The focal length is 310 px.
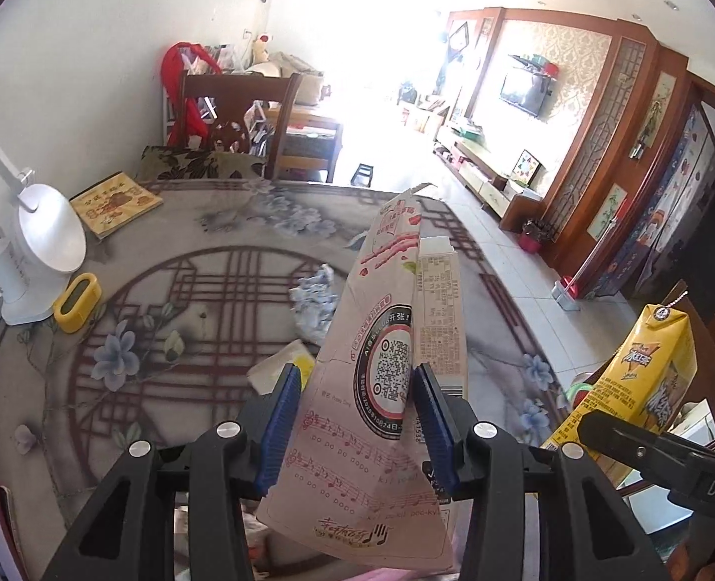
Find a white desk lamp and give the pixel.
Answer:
(32,239)

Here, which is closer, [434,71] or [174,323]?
[174,323]

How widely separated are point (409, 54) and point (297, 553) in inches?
223.03

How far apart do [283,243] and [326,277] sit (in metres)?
0.16

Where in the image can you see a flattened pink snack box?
(371, 400)

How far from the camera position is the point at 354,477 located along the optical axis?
9.8 centimetres

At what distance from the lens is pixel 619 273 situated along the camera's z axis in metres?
1.97

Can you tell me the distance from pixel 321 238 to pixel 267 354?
240mm

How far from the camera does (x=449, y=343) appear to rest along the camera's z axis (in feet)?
0.40

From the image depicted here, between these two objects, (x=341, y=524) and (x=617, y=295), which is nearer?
(x=341, y=524)

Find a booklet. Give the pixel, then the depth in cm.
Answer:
(115, 203), 44.9 cm

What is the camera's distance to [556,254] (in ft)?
7.16

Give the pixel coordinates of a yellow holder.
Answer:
(77, 302)

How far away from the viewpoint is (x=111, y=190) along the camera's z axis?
47.4cm

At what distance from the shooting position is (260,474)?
0.07m

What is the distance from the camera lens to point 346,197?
2.070 feet

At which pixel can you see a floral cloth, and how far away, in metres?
(157, 309), 0.328 metres

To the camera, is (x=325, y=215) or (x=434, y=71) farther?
(x=434, y=71)

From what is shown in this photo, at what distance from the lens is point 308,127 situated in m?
2.05

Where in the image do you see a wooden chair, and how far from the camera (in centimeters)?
[237,120], 82.4 centimeters

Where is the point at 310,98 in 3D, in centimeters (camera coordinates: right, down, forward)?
(-50.7, -209.7, 284.9)

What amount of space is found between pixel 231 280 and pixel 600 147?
2.65 m

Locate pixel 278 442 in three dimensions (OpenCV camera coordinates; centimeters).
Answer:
(-2.4, 4.6, 8.4)
